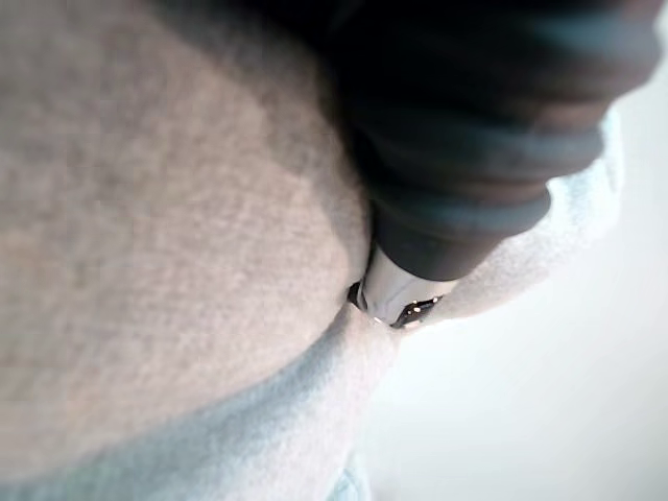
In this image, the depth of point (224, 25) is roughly 2 in.
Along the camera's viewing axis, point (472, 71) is 2 in out.
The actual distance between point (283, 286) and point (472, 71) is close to 2 in.
